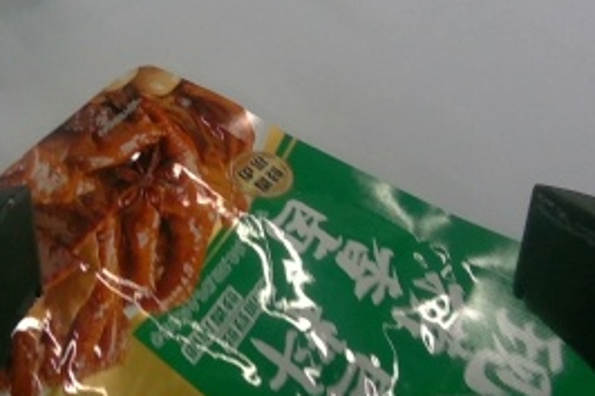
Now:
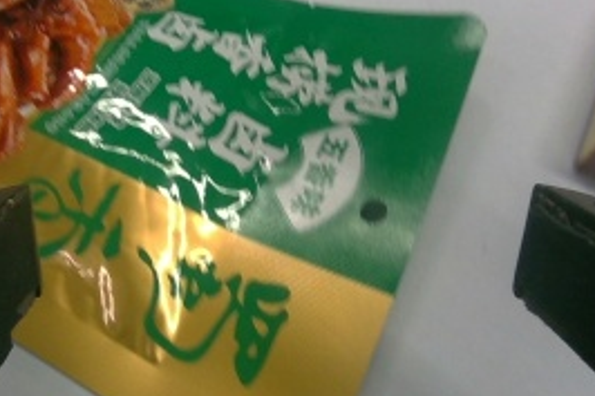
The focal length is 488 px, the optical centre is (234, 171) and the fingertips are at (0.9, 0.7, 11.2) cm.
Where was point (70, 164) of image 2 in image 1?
[174, 393]
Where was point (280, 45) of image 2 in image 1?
[409, 266]
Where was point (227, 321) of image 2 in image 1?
out of view
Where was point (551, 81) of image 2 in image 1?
out of view
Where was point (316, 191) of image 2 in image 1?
out of view
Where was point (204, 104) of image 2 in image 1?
[324, 336]
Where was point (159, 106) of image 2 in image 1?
[275, 331]
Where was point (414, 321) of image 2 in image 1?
out of view
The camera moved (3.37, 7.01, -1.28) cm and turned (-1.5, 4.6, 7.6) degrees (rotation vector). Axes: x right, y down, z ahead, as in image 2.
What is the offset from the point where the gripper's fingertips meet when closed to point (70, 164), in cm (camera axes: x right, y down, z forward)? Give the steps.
In image 1: (174, 393)
Lens distortion: small
Without the rotation = (174, 393) rotated by (1.5, -4.6, -7.6) degrees = (164, 389)
Parallax in y = 389 - 164 = 225 px
Pixels from centre = 389 - 171 = 218 px
Depth = (focal length * move down - pixels from centre * move ahead) / parallax = (488 * 7.01 - 218 * (-1.28)) / 225 = (3420.88 - (-279.04)) / 225 = 3699.92 / 225 = 16.4 cm
Right of the camera = (x - centre x) * depth / focal length = (70 - 234) * 16.4 / 488 = -5.5 cm
Down from the camera = (y - centre y) * depth / focal length = (164 - 171) * 16.4 / 488 = -0.2 cm
From the fingertips = (right, down, depth) - fingertips = (-5.5, -0.2, 16.4) - (0.9, 0.7, 11.2) = (-6.4, -0.9, 5.2) cm
Between the fingers? no
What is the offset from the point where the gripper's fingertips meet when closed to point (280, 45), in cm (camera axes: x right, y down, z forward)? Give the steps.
In image 1: (409, 266)
Lens distortion: small
Without the rotation = (409, 266) rotated by (1.5, -4.6, -7.6) degrees = (375, 230)
Parallax in y = 230 - 45 = 185 px
Pixels from centre = 230 - 171 = 59 px
Depth = (focal length * move down - pixels from centre * move ahead) / parallax = (488 * 7.01 - 59 * (-1.28)) / 185 = (3420.88 - (-75.52)) / 185 = 3496.4 / 185 = 18.9 cm
Right of the camera = (x - centre x) * depth / focal length = (280 - 234) * 18.9 / 488 = 1.8 cm
Down from the camera = (y - centre y) * depth / focal length = (45 - 171) * 18.9 / 488 = -4.9 cm
From the fingertips = (right, down, depth) - fingertips = (1.8, -4.9, 18.9) - (0.9, 0.7, 11.2) = (0.9, -5.6, 7.7) cm
Between the fingers? no
